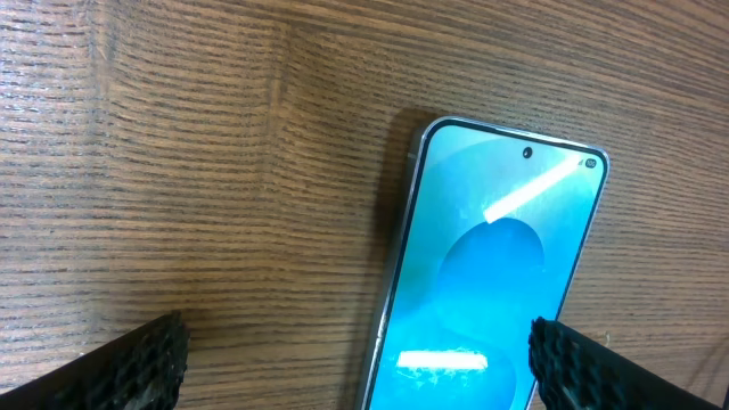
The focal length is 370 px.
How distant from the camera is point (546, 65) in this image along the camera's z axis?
0.117 metres

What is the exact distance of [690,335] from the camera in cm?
18.4

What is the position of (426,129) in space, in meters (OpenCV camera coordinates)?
(0.017, -0.021, 0.101)

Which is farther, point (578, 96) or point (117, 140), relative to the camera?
point (578, 96)

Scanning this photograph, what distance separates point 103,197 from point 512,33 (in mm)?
119

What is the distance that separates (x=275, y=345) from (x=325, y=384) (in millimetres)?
23

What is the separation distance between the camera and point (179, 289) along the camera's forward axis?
0.095 m

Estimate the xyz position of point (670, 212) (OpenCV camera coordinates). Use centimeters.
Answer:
(13.0, 0.3, 15.5)

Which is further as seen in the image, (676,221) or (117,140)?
(676,221)

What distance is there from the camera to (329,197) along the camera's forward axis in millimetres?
102

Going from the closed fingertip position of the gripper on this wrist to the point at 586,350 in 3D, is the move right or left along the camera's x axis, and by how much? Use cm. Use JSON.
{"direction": "right", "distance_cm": 4.7}

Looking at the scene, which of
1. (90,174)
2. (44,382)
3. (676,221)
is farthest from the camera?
(676,221)

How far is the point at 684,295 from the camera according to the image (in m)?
0.173

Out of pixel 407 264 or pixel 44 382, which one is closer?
pixel 44 382

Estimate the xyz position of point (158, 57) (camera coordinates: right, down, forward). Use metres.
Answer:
(-0.046, -0.034, 0.083)

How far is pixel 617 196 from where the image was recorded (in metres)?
0.142

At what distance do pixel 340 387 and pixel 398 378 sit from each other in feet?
0.063

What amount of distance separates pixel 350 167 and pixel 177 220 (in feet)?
0.151

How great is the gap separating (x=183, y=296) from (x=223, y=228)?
0.069ft

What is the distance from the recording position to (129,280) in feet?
0.298

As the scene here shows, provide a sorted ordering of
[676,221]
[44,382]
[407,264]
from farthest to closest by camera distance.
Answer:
[676,221], [407,264], [44,382]

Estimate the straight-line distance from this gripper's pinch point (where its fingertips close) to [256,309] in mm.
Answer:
31

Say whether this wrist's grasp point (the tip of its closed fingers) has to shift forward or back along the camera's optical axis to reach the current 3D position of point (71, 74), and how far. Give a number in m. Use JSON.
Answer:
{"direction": "back", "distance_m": 0.018}

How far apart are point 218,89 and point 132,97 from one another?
0.061 ft

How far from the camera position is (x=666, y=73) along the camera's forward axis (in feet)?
0.444

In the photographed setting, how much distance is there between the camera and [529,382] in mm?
139

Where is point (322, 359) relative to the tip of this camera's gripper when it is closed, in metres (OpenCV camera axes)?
(-0.012, 0.014, 0.020)
